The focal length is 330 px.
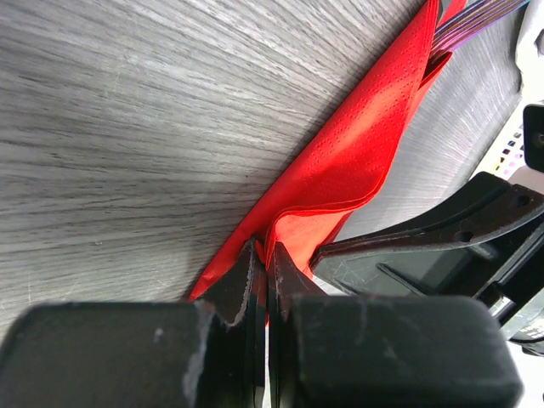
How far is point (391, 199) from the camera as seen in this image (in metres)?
0.262

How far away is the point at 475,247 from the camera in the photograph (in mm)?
171

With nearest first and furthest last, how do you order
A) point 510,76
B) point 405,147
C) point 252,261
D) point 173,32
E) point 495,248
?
point 173,32 < point 252,261 < point 495,248 < point 405,147 < point 510,76

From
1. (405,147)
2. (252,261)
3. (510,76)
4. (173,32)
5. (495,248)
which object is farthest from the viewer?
(510,76)

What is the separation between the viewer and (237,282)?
0.092 metres

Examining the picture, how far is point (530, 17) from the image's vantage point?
0.232m

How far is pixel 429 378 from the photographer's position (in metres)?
0.029

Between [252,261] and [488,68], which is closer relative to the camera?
[252,261]

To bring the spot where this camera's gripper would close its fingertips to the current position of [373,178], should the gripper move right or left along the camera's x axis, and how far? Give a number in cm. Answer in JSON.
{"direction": "right", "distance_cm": 5.1}

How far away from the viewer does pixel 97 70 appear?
7.3 cm

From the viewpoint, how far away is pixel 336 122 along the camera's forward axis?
0.141 m

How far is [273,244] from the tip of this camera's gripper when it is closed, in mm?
18

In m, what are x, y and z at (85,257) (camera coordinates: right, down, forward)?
(-0.054, 0.015, 0.096)

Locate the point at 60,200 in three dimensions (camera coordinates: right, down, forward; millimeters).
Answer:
(-53, -1, 82)

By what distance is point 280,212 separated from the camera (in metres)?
0.145

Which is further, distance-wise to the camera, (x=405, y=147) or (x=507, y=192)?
(x=405, y=147)

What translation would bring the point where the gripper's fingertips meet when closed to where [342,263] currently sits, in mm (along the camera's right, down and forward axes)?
(42, 13, 33)

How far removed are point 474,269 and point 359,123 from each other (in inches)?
4.20

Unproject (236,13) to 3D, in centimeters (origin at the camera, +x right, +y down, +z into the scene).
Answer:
(-1.0, -5.1, 8.8)

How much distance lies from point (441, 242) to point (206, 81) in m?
0.144

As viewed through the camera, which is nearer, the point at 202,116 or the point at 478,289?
the point at 202,116

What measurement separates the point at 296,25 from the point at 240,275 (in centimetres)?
7.9

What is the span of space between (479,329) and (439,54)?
0.571ft

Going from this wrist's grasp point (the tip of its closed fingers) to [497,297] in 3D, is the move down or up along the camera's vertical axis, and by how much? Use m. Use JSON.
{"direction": "down", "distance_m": 0.029}

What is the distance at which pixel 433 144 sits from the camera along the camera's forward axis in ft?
0.863

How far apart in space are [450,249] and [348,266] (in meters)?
0.053

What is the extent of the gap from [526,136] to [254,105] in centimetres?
18.6
